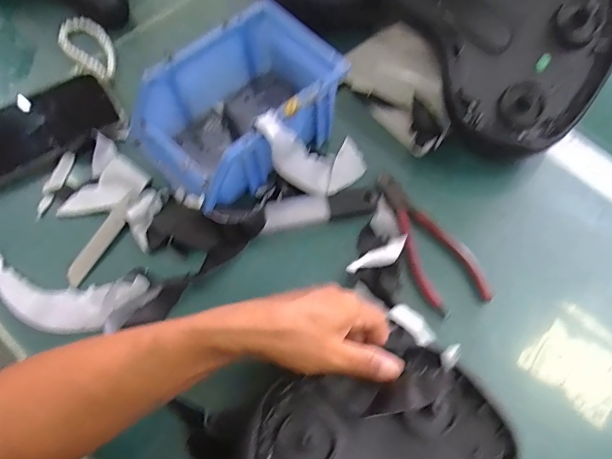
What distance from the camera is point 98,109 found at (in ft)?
1.534

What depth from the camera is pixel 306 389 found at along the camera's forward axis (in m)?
0.302

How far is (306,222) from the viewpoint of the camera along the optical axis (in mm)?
417

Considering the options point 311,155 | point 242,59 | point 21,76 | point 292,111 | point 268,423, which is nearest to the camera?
point 268,423

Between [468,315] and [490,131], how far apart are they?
172 mm

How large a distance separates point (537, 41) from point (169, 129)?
1.199 ft

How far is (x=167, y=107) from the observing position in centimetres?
43.7

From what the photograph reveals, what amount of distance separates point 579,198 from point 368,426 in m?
0.319

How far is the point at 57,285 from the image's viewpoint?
0.403 meters

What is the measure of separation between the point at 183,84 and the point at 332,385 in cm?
31.3

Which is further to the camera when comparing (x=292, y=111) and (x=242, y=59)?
(x=242, y=59)

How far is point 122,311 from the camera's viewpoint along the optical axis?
1.216 ft

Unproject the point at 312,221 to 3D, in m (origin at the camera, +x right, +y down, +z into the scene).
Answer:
(0.007, -0.006, 0.419)

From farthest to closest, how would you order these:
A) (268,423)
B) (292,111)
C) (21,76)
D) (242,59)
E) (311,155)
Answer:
(21,76)
(242,59)
(311,155)
(292,111)
(268,423)

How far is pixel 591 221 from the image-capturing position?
16.36 inches

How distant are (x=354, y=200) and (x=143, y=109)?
0.689 ft

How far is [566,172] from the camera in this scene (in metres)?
0.442

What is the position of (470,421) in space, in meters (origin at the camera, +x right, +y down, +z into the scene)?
(0.115, 0.134, 0.283)

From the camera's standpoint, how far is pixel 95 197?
437 millimetres

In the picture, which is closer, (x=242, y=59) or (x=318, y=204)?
(x=318, y=204)

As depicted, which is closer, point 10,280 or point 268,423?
point 268,423

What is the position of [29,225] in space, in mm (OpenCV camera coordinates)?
(-260, -2, 431)

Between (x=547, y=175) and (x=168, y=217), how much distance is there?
380mm
